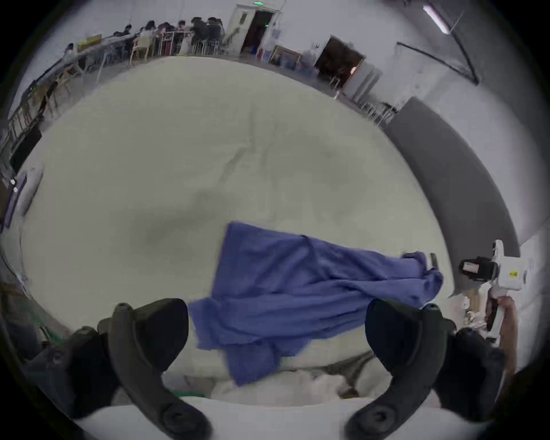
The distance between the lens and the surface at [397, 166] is 34 inches.
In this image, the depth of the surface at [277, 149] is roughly 15 inches.
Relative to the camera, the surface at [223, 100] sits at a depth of 16 inches.
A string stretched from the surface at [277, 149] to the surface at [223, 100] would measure 11 inches.
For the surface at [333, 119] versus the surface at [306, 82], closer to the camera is the surface at [333, 119].
